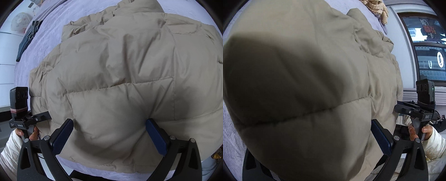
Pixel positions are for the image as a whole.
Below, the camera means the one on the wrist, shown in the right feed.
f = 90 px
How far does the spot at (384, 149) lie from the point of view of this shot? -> Somewhere near 6.4cm.
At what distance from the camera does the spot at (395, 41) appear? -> It's about 68.8cm away.
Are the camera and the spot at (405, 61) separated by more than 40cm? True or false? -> true
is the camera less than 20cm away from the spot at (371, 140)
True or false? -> true
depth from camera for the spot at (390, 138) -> I'd say 6.3cm.
